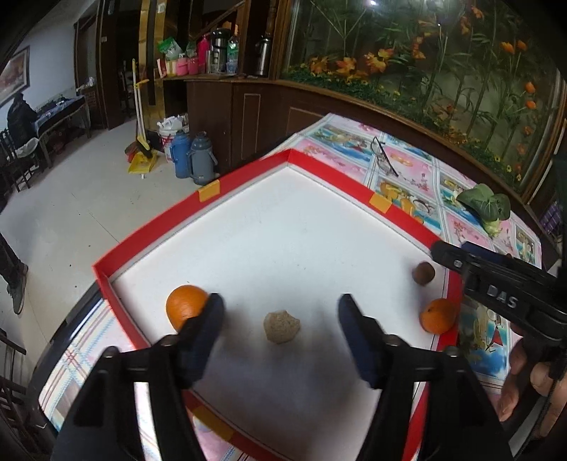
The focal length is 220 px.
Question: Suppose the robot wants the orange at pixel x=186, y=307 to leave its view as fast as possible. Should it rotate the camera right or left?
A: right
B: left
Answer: A

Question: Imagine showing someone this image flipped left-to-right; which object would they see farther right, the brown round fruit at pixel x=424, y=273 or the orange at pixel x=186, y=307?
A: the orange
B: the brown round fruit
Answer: A

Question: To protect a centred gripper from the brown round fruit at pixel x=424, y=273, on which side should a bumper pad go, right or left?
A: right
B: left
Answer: A

